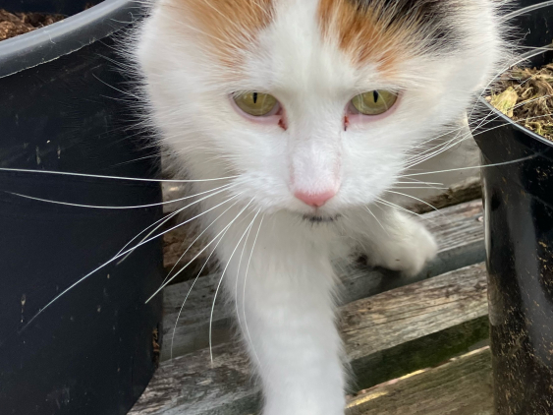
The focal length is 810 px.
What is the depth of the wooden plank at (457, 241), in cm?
44.0
